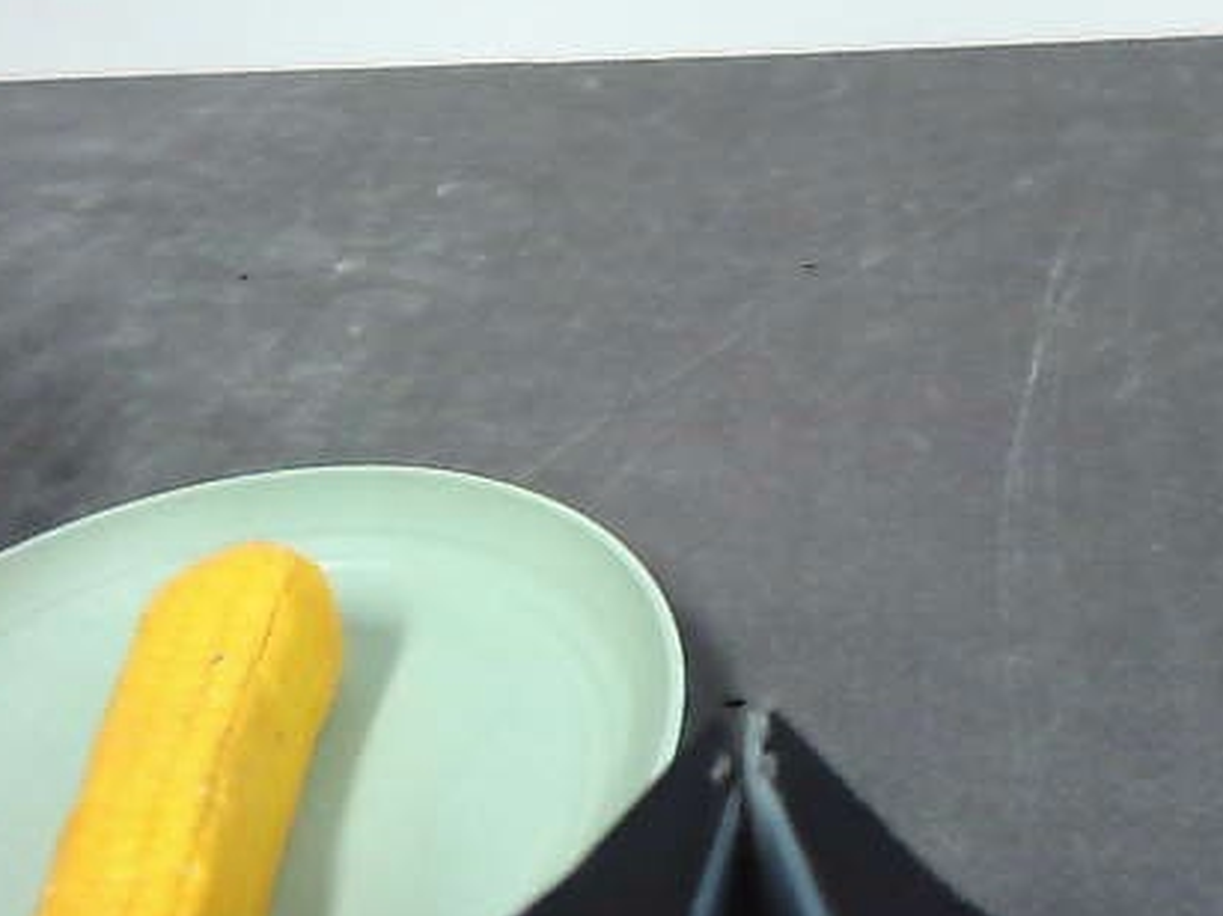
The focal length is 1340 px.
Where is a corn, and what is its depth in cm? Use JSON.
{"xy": [165, 872], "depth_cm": 23.3}
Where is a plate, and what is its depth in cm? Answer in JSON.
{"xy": [507, 709], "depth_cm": 31.1}
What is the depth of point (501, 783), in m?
0.292
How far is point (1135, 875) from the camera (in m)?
0.265
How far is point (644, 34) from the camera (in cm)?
75.6
